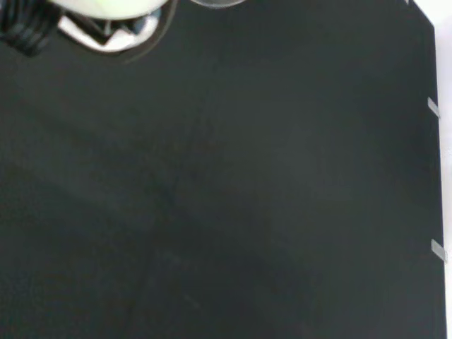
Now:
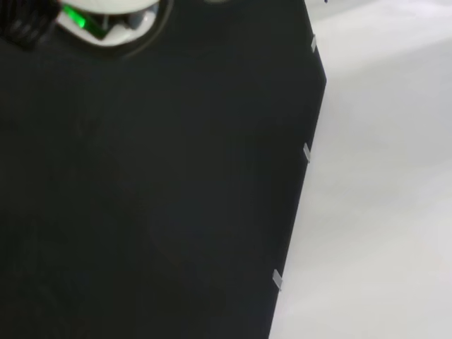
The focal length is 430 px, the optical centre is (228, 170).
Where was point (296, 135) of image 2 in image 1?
[415, 94]
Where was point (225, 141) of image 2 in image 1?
[331, 122]
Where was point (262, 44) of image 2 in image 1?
[345, 13]
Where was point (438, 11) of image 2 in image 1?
out of view
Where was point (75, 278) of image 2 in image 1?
[214, 287]
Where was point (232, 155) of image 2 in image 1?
[344, 135]
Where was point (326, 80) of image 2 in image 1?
[434, 26]
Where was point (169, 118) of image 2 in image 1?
[263, 115]
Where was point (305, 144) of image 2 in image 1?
[429, 101]
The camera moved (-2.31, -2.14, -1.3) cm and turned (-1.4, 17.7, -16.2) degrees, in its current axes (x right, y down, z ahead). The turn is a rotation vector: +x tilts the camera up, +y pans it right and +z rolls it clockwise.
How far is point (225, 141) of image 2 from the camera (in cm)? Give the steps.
Match in image 1: (331, 122)
Lens distortion: small
Without the rotation = (331, 122) rotated by (1.4, -17.7, 16.2) degrees = (208, 124)
Disparity in x = 208 - 225 = -17 px
Pixels from centre = 208 - 228 = -20 px
Depth = (focal length * move right - pixels from centre * move ahead) / disparity = (430 * (-2.31) - (-20) * (-1.3)) / (-17) = (-993.3 - 26) / (-17) = -1019.3 / (-17) = 60.0 cm
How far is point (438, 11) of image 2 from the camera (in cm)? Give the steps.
Match in image 1: out of view, so can't triangulate
Estimated depth ~ 100.2 cm
